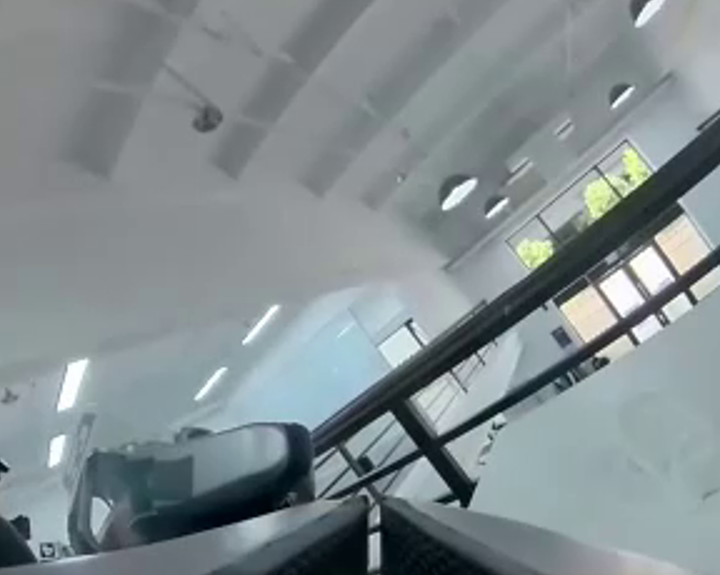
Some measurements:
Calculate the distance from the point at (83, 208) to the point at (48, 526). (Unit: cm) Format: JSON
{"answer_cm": 494.5}
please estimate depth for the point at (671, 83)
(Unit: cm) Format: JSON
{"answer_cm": 525.7}
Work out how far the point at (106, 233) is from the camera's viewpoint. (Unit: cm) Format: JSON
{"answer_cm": 296.0}
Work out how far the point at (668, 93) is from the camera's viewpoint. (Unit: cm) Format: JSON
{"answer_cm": 532.9}
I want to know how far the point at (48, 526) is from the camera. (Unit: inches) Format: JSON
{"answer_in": 162.2}
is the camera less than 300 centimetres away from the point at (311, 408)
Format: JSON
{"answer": false}
